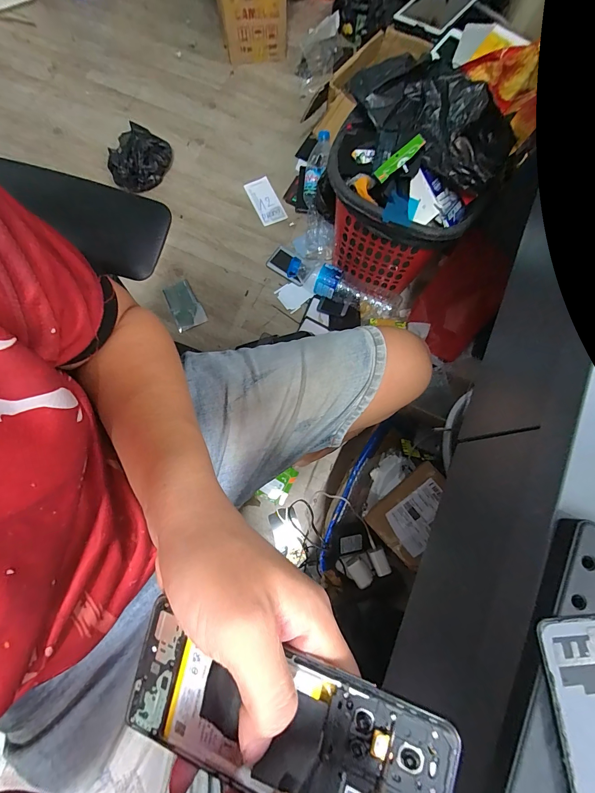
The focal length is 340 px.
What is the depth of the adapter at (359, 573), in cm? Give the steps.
Edge pixels: (348, 561), (370, 585)
Actual size ≈ 5.9 cm
Size in the image = sqrt((370 - 348)^2 + (585 - 561)^2) = 33 px
Depth = focal length * actual size / size in the image = 340 * 5.9 / 33 = 60.8 cm
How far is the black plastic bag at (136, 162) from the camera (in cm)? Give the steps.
Edge pixels: (155, 134), (120, 188)
Actual size ≈ 20.0 cm
Size in the image = sqrt((155 - 120)^2 + (188 - 134)^2) = 64 px
Depth = focal length * actual size / size in the image = 340 * 20.0 / 64 = 106.2 cm
